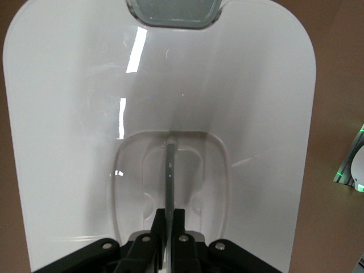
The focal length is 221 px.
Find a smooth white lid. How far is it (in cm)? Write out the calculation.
Position in the image: (74, 114)
Edge pixels: (12, 136), (308, 136)
Span in pixels = 308 − 12 = 296 px
Physical span ≈ 25.3 cm
Depth = focal length × physical span ÷ span in pixels = 221 × 25.3 ÷ 296 = 18.9 cm
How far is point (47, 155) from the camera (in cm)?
17.9
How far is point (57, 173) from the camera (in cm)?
18.4
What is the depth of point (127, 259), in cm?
9.3
